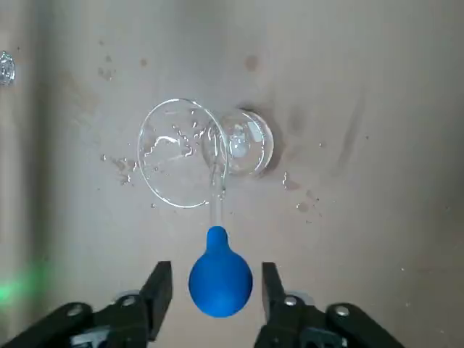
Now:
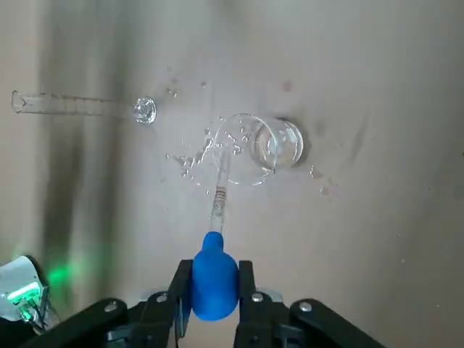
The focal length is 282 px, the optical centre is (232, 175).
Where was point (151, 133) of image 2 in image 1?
[82, 126]
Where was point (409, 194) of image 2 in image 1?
[417, 215]
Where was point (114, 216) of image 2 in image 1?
[45, 231]
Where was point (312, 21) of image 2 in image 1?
out of view
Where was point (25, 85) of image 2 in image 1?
out of view
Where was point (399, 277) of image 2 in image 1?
[400, 325]
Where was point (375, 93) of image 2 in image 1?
[372, 73]
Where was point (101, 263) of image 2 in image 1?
[33, 287]
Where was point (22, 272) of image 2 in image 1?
out of view
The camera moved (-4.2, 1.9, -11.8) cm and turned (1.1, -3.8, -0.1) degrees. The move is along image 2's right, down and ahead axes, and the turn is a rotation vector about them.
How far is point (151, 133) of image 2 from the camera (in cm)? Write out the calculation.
Match in image 1: (82, 126)
Lens distortion: small
Without the rotation = (82, 126) rotated by (-1.1, 3.8, 0.1) degrees = (106, 133)
Parallax in x = 106 - 151 = -45 px
Pixels from centre = 106 - 232 = -126 px
Depth = (focal length * move right - pixels from centre * move ahead) / parallax = (282 * (-4.2) - (-126) * (-11.8)) / (-45) = (-1184.4 - 1486.8) / (-45) = -2671.2 / (-45) = 59.4 cm
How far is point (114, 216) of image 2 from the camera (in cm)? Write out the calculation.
Match in image 1: (45, 231)
Lens distortion: small
Without the rotation = (45, 231) rotated by (-1.1, 3.8, 0.1) degrees = (70, 234)
Parallax in x = 70 - 114 = -44 px
Pixels from centre = 70 - 232 = -162 px
Depth = (focal length * move right - pixels from centre * move ahead) / parallax = (282 * (-4.2) - (-162) * (-11.8)) / (-44) = (-1184.4 - 1911.6) / (-44) = -3096 / (-44) = 70.4 cm
